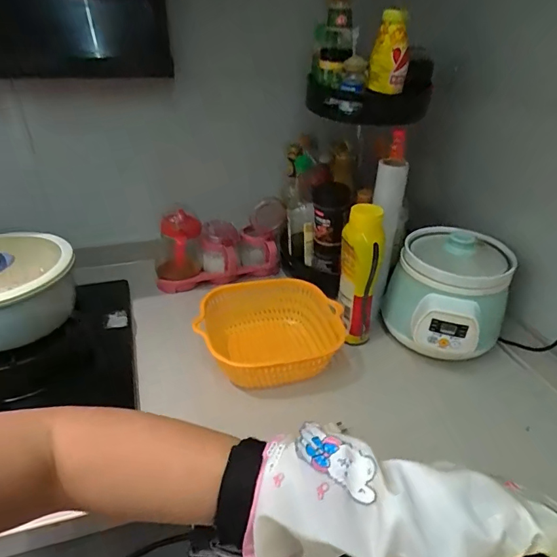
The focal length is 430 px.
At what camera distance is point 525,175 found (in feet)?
3.18

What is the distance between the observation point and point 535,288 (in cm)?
105.6

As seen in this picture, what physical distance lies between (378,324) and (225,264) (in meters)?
0.36

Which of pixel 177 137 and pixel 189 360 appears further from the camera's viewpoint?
pixel 177 137

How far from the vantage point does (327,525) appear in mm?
248

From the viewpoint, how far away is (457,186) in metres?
1.00

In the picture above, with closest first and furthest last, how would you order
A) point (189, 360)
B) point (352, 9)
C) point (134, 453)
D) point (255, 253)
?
point (134, 453) → point (352, 9) → point (189, 360) → point (255, 253)

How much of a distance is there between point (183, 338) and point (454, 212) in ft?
2.28

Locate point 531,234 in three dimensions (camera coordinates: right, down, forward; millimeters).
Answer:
(595, -104, 1022)

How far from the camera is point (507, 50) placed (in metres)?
0.80

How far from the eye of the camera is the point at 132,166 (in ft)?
3.45

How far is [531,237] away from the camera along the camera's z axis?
102.4cm

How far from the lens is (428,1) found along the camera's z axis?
71.5 cm

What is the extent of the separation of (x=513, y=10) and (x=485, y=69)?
0.337 ft

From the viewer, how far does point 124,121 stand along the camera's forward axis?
87.0 cm

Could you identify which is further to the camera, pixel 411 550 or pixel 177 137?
pixel 177 137

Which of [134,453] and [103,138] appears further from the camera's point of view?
[103,138]

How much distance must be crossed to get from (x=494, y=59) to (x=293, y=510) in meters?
0.88

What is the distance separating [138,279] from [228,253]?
245 mm

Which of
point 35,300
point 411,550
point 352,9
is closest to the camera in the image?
point 411,550

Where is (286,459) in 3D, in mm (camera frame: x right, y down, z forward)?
(5, 113, 270)

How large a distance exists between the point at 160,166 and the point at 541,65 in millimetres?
872

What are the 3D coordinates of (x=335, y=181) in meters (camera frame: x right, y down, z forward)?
(0.112, -0.191, 0.857)
